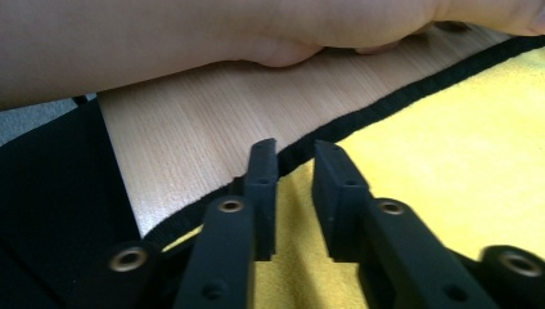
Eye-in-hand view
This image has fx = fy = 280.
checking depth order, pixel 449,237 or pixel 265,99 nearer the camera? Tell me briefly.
pixel 449,237

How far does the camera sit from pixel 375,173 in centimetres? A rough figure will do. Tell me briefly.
Its depth is about 12 cm.

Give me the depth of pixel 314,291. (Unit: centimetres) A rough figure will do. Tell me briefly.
That's 9 cm.

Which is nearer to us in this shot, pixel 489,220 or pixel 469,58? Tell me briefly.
Pixel 489,220 is nearer the lens.

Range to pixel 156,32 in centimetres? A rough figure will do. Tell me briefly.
Approximately 12 cm.

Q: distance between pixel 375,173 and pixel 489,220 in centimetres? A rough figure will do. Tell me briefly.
Somewhere around 5 cm.

